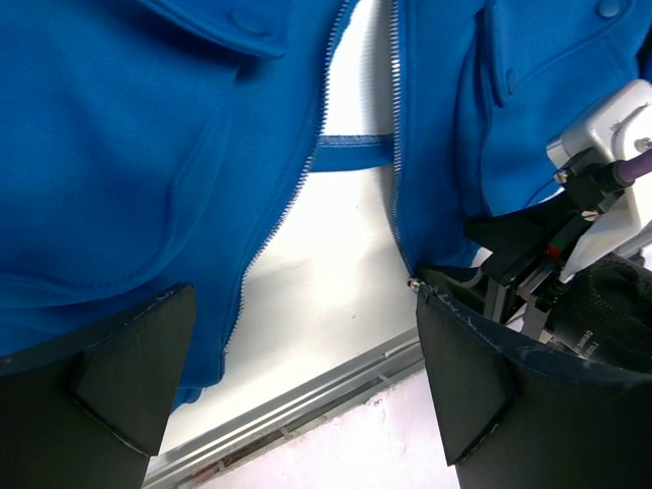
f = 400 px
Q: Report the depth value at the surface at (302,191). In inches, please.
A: Estimated at 9.5 inches.
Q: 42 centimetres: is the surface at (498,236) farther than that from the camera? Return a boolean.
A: false
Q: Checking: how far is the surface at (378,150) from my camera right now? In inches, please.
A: Roughly 10.0 inches.
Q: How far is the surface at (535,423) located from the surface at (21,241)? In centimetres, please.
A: That's roughly 16.2 centimetres.
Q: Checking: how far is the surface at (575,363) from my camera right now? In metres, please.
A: About 0.076 metres from the camera.
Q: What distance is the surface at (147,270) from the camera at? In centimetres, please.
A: Around 16.7 centimetres.
